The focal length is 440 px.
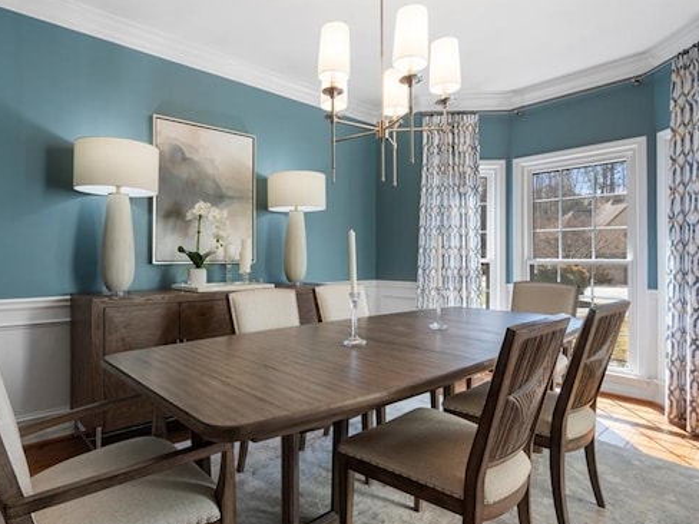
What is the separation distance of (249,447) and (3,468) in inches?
71.7

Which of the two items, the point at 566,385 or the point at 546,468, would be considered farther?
the point at 546,468

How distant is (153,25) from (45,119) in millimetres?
983

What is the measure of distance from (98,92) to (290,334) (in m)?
2.11

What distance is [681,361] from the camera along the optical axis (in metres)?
3.28

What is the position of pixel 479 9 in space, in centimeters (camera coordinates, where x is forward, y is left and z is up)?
(295, -80, 159)

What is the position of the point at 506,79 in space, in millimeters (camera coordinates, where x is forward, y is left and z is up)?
(4099, -1359, 1599)

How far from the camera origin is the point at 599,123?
4018 millimetres

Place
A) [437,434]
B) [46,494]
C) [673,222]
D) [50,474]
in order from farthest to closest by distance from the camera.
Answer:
[673,222] > [437,434] > [50,474] > [46,494]

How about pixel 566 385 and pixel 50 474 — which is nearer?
pixel 50 474

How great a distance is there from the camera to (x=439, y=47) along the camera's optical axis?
2149 mm

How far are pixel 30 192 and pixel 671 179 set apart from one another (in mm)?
4242

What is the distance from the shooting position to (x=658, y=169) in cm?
370

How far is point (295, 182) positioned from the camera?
136 inches

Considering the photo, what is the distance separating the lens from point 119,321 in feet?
7.99

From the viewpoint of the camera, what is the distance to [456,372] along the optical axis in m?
1.44

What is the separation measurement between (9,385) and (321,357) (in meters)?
2.12

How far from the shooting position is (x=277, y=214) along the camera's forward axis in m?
3.85

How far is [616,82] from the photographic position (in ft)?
12.8

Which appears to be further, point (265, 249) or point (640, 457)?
point (265, 249)

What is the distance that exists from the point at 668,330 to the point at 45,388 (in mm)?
4241

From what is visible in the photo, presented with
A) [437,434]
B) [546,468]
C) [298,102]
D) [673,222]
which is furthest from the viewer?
[298,102]

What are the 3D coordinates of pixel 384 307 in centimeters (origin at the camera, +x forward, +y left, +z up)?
(491, -37, -50)
